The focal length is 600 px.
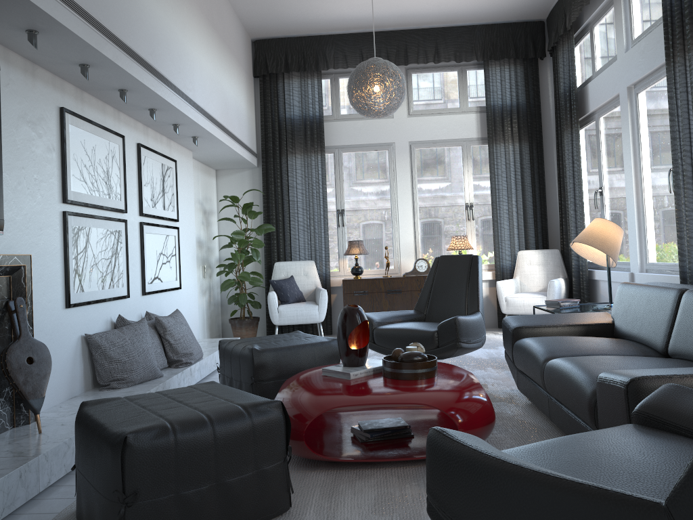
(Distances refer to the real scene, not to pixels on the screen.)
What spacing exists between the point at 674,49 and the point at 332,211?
148 inches

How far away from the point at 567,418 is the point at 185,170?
3953 millimetres

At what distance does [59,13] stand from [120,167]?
1514 millimetres

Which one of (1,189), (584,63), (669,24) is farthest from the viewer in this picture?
(584,63)

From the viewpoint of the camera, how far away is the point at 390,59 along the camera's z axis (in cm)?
649

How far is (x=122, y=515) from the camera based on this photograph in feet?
5.47

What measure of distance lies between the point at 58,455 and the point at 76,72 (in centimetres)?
195

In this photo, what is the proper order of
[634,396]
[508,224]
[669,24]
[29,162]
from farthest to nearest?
[508,224] > [669,24] > [29,162] > [634,396]

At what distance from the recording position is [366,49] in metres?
6.53

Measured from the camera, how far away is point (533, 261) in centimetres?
623

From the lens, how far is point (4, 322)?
8.63 ft

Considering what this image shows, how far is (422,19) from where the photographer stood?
6.33 metres

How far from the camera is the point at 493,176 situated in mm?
6450

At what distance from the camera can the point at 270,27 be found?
636 cm

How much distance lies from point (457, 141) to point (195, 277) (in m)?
3.19

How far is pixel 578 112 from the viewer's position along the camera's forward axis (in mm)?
5905

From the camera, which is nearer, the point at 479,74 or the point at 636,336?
the point at 636,336

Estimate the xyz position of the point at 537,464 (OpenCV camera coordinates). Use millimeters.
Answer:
(417, 501, 1314)

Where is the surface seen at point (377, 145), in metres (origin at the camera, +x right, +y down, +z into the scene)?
(0.35, -1.01, 6.68)

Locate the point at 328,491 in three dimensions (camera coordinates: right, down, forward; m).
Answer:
(-0.06, 0.91, 2.14)

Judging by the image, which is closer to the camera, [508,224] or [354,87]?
[354,87]

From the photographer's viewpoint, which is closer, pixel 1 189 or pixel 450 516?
pixel 450 516

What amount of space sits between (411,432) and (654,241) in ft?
9.40
